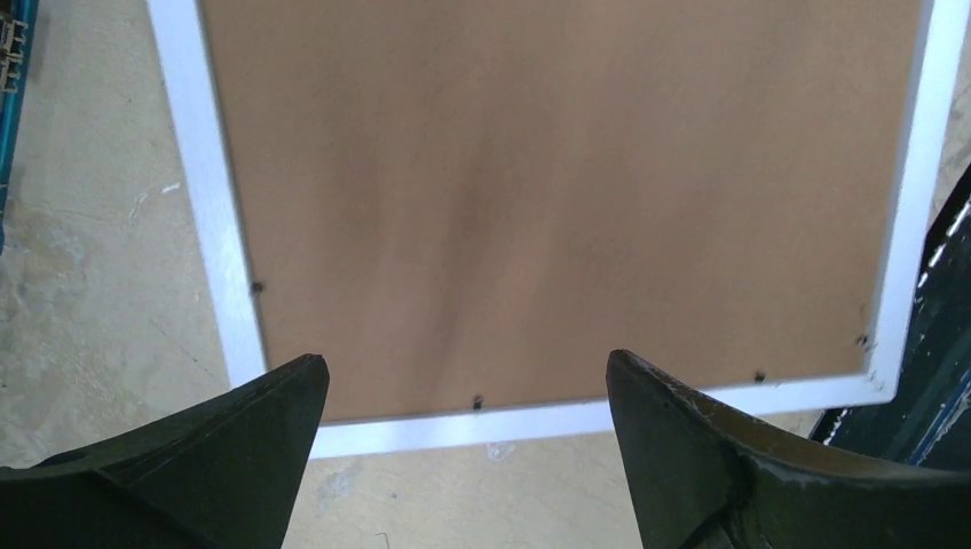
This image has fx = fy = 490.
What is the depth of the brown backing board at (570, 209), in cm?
25.3
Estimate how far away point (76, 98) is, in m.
0.213
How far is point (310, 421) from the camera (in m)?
0.134
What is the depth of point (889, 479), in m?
0.046
